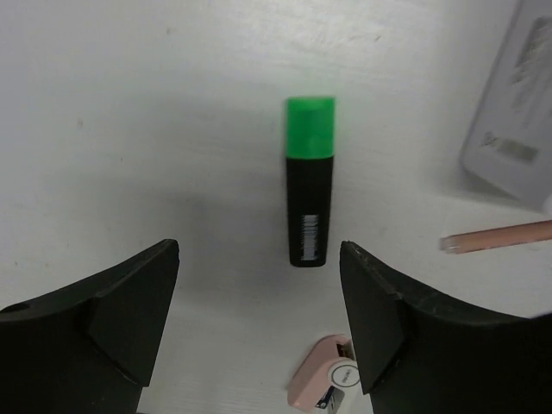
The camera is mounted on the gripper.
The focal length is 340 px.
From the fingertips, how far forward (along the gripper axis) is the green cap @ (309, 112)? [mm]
It's 72 mm.
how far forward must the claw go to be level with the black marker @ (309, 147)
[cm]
About 6.3 cm, forward only.
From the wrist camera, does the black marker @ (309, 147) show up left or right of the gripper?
Right, I think.
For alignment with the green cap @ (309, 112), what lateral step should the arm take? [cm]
For the green cap @ (309, 112): 2.6 cm right.
